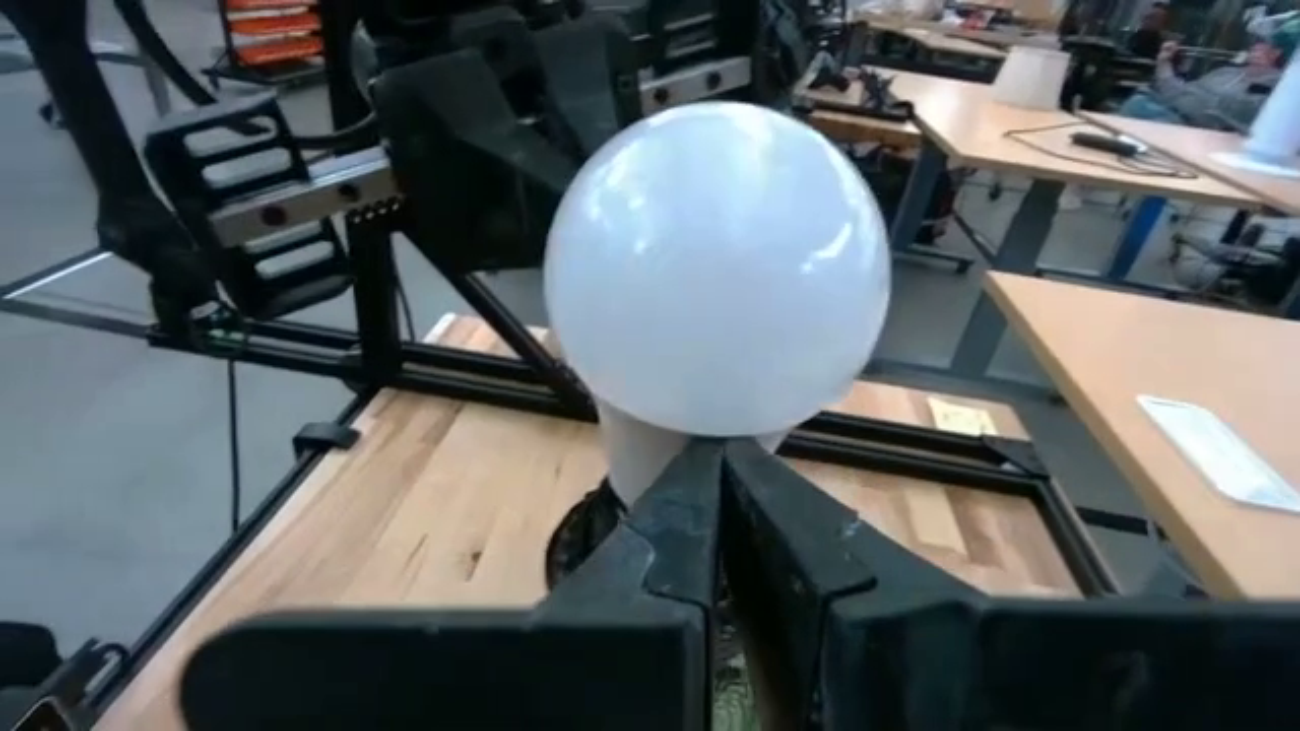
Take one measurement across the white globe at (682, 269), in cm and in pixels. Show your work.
Physical size ≈ 5.7 cm
Edges: (545, 269), (888, 269)
Size in pixels = 888 - 545 = 343 px
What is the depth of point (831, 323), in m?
0.103
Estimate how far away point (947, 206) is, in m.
2.958
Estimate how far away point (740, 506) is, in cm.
8.8
